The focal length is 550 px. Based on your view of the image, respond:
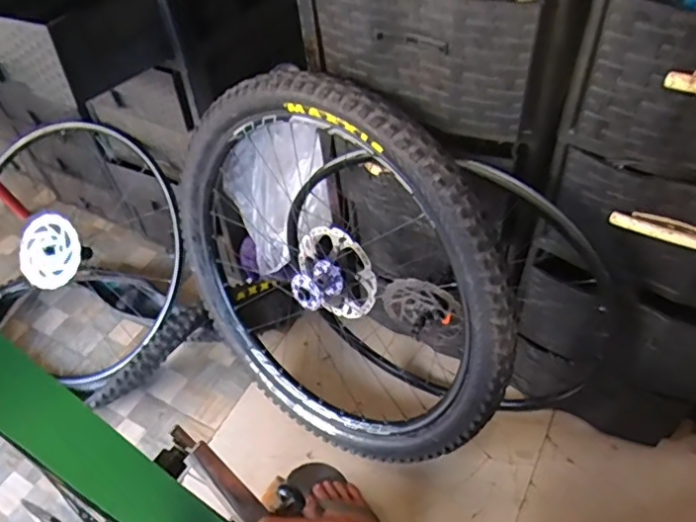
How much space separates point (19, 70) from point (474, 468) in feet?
3.46

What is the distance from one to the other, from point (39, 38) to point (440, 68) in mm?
582

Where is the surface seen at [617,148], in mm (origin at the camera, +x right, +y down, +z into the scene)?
(334, -139, 687)

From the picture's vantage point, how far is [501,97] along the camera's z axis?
675 millimetres

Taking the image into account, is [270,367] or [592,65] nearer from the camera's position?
[592,65]

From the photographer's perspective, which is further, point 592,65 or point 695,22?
point 592,65

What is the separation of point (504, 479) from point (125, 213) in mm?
1139

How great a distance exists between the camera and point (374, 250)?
1.11 metres

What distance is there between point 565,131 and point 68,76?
0.72 m

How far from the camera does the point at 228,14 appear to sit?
1.15 m

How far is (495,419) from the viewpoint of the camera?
3.667 ft

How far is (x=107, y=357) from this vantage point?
4.130 ft

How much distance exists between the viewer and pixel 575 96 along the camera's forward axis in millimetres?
674

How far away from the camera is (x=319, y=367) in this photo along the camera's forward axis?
1.23m

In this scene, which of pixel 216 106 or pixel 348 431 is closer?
pixel 216 106

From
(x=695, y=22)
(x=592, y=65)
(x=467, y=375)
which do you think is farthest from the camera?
(x=467, y=375)

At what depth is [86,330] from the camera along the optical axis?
52.62 inches

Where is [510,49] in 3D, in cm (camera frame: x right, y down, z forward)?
(18.5, -24.0, 62.8)

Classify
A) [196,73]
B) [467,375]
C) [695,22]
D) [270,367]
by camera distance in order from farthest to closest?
[270,367], [196,73], [467,375], [695,22]

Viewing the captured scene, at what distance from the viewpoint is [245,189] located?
1081mm

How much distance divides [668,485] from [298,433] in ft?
2.30

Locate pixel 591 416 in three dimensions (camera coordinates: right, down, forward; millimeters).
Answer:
(481, 307, 1092)

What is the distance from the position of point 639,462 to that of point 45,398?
3.566 feet
